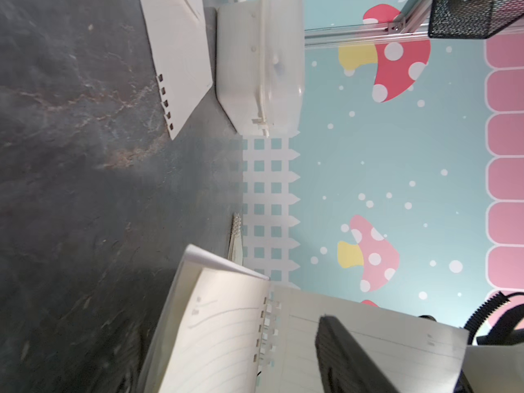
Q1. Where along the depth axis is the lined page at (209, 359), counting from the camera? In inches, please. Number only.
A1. 5.0

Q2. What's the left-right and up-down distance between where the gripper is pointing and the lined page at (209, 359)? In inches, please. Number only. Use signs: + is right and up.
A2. -0.3, -1.5

